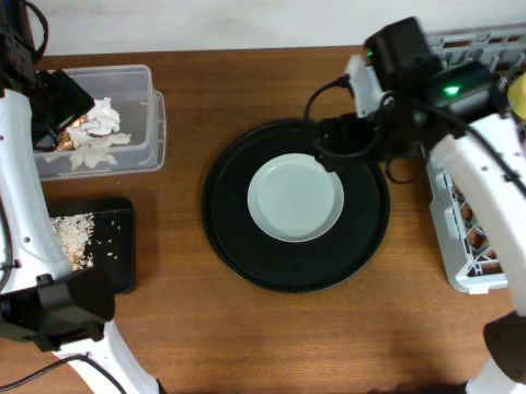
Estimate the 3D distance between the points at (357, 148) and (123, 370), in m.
0.393
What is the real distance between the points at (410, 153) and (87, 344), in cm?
44.7
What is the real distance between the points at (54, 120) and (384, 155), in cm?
41.4
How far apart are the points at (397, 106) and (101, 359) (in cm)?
42.9
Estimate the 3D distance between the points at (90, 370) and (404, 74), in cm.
48.2
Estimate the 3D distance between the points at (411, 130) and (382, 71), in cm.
9.5
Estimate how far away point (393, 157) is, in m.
0.642
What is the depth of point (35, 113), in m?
0.550
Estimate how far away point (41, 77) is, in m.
0.624
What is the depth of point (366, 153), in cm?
62.8
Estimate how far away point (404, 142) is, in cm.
57.8
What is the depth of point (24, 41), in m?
0.531
